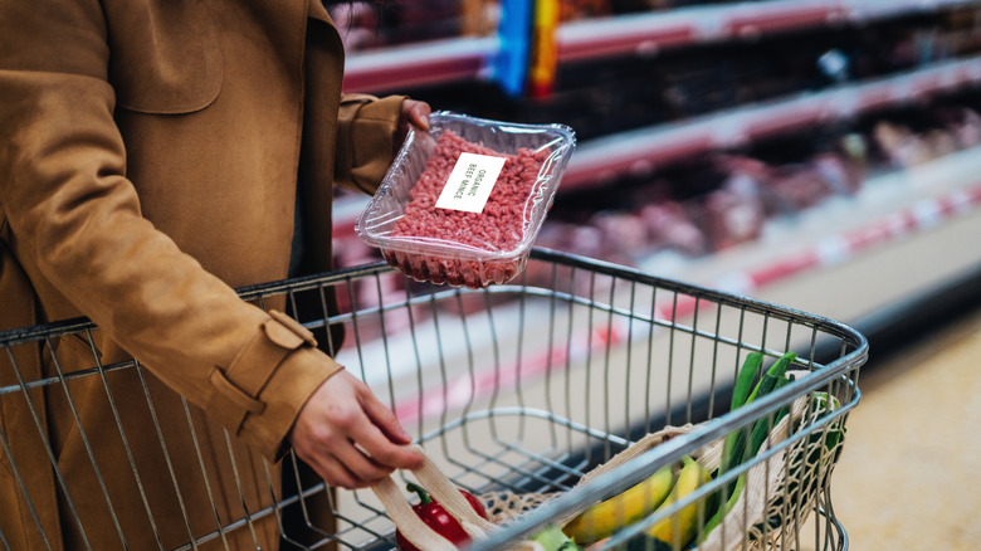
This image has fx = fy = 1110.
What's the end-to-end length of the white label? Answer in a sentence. My estimate is 6.5 cm.
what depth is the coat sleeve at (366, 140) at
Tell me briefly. 114.3 cm or so.
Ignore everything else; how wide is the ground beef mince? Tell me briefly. About 12.4 cm across.
